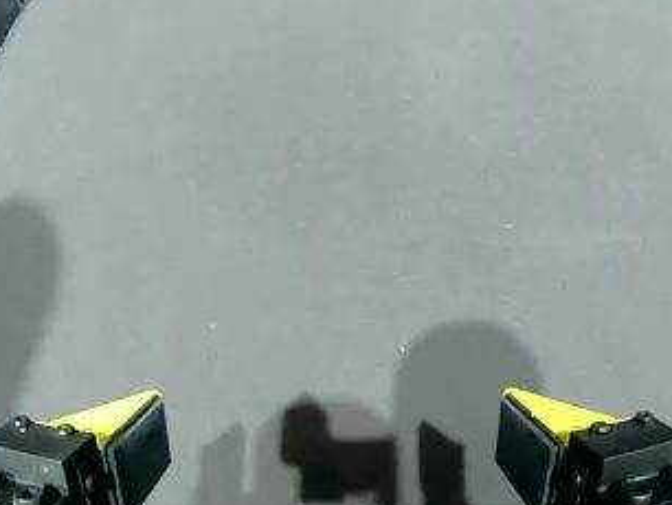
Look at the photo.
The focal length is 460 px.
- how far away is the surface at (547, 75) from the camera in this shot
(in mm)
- The estimated depth of the surface at (547, 75) from the camera is 275 millimetres.
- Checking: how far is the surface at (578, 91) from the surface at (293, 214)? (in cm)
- The Euclidean distance from the surface at (578, 91) to the surface at (293, 214) measures 20.6 centimetres.
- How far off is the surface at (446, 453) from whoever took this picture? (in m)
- Measured from the camera, the surface at (446, 453) is 0.206 metres away.
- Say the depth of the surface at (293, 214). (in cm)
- The surface at (293, 214) is at a depth of 25.7 centimetres.
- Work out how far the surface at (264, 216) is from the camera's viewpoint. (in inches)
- The estimated depth of the surface at (264, 216) from the camera is 10.2 inches.
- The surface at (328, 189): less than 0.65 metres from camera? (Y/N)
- Y
